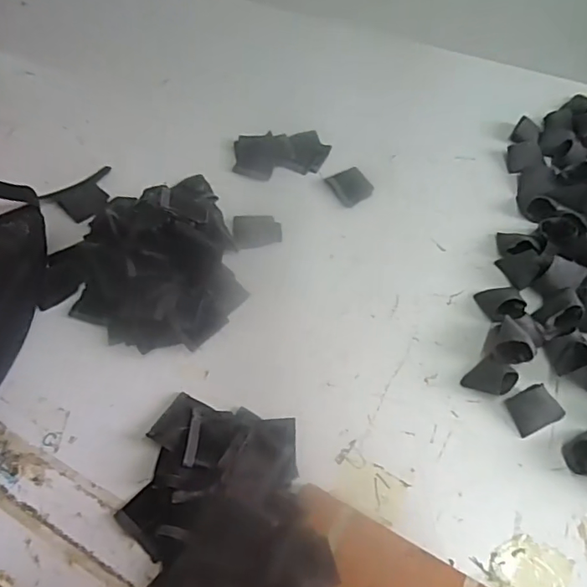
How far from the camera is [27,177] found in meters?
0.649

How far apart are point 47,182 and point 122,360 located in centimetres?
29.5

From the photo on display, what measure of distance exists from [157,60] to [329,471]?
2.452ft

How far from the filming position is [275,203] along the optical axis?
0.620 metres

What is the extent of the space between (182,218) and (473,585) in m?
0.393

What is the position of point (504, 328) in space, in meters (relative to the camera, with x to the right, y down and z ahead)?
(0.198, 0.033, 0.482)

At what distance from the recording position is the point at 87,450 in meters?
0.455

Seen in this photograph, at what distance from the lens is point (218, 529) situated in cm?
39.0

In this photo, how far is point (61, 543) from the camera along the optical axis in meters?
0.409

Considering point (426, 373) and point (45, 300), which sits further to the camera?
point (45, 300)

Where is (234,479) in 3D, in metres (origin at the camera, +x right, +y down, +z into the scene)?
(-0.048, 0.152, 0.415)

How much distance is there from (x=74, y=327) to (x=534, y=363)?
458 millimetres

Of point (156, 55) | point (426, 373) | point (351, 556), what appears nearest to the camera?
point (351, 556)

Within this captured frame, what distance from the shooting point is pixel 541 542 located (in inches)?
15.56

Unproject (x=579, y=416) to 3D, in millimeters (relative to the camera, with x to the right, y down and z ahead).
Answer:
(253, 109, 454)

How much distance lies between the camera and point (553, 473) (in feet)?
1.400

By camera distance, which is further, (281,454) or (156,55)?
(156,55)

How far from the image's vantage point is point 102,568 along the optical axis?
397mm

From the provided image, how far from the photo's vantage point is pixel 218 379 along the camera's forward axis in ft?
1.604

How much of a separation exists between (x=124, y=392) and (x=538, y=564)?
14.87 inches

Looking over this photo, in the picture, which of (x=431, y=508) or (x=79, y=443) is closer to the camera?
(x=431, y=508)

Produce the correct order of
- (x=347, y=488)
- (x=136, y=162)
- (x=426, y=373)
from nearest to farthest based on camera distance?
(x=347, y=488), (x=426, y=373), (x=136, y=162)

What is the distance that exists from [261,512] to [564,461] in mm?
257
